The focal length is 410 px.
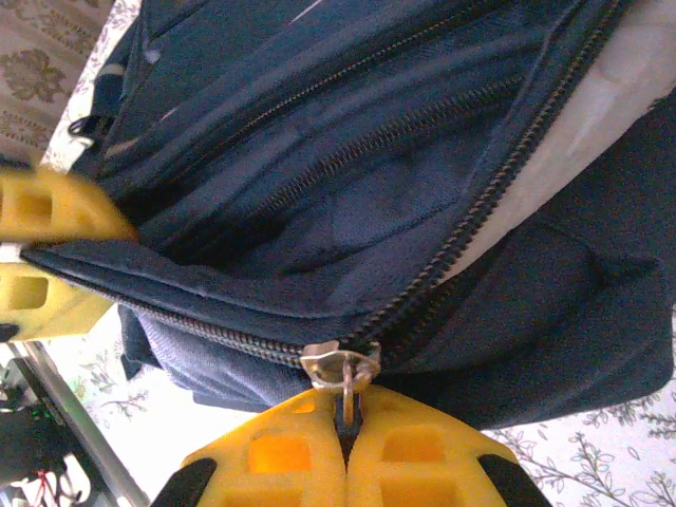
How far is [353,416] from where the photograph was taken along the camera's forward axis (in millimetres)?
75

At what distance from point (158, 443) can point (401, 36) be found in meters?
0.336

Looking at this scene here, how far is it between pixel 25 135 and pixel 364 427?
0.659 metres

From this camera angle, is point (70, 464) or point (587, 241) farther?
point (70, 464)

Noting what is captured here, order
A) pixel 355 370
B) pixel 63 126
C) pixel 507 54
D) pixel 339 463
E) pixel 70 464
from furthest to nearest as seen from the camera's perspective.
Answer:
pixel 63 126 → pixel 70 464 → pixel 507 54 → pixel 355 370 → pixel 339 463

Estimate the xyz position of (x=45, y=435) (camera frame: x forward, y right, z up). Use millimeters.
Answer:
(376, -272, -168)

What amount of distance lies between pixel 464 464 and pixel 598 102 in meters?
0.089

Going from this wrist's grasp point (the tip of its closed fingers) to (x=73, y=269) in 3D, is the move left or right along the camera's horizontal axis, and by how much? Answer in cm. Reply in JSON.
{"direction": "left", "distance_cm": 8.0}

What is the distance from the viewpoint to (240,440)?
0.068 meters

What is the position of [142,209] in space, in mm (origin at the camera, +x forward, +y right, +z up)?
(162, -79, 17)

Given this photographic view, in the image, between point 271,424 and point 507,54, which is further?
point 507,54

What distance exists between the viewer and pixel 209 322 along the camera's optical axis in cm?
9.8

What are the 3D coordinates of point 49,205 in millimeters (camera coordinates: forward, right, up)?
(136, -98, 16)

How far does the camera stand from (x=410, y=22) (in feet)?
0.403

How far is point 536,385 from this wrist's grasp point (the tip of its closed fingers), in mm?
63

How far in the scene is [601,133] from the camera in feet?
0.330

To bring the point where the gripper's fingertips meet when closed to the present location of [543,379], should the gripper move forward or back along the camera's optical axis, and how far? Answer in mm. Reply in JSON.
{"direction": "forward", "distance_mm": 29}

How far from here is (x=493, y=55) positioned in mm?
114

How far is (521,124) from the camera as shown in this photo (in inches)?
3.69

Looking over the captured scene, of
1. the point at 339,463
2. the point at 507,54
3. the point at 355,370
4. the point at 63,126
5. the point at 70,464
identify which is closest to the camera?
the point at 339,463

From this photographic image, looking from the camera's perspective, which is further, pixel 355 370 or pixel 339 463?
pixel 355 370

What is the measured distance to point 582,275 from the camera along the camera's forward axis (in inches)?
4.99

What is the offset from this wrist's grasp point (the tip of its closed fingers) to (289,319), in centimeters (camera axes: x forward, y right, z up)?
(0.1, -1.3, 2.0)

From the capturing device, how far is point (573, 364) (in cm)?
12.4

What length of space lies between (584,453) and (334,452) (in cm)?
18.7

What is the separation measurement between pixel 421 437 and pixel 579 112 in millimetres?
83

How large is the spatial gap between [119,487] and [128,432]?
4.3 centimetres
